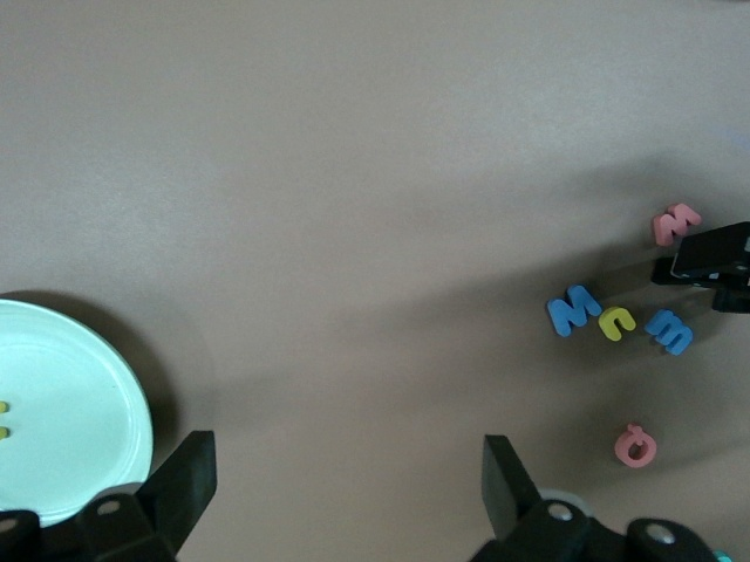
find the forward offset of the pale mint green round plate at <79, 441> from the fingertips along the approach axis 7 inches
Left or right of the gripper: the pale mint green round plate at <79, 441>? left
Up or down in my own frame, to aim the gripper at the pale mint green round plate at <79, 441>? down
